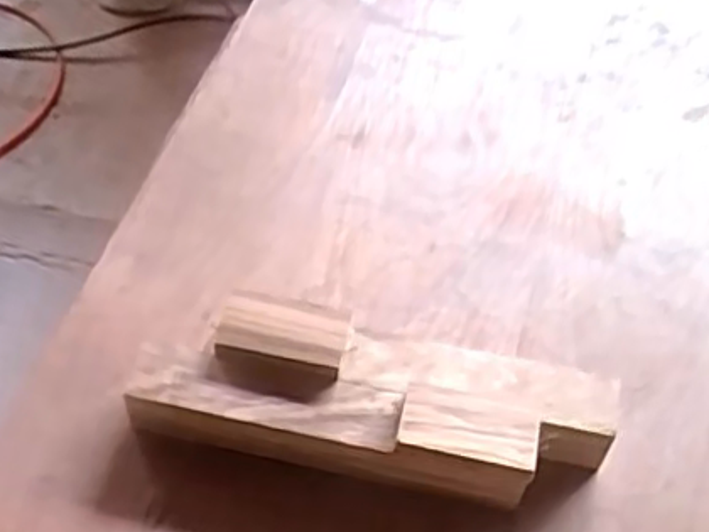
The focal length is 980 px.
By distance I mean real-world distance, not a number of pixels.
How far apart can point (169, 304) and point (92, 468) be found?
0.451ft

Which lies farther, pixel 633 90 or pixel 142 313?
pixel 633 90

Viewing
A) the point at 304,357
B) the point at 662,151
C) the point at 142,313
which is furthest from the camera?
the point at 662,151

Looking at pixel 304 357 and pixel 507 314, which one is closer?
pixel 304 357

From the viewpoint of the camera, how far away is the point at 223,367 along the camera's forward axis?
61.0 cm

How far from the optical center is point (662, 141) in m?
0.83

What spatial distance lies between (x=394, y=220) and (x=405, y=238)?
0.078ft

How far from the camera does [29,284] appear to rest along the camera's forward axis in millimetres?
1661

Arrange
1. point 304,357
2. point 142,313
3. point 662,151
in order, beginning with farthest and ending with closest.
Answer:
1. point 662,151
2. point 142,313
3. point 304,357

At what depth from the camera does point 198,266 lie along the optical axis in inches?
27.91

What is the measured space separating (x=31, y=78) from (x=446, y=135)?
4.402 ft

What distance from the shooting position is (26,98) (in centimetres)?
184.3

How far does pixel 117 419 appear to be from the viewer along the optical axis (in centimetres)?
62.2

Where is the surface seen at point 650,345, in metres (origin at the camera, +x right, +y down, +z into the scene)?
(0.205, 0.056, 0.695)

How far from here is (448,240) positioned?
0.74 meters

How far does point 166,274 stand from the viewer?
709mm

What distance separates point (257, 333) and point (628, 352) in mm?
263

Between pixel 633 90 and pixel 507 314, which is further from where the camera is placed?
pixel 633 90

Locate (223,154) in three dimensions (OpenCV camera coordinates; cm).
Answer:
(-10.8, -9.1, 80.4)

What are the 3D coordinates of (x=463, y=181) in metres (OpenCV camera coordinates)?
(0.084, -0.065, 0.775)

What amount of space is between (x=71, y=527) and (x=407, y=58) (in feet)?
1.63

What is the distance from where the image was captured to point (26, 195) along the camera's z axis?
174.4 centimetres

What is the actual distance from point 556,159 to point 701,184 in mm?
118
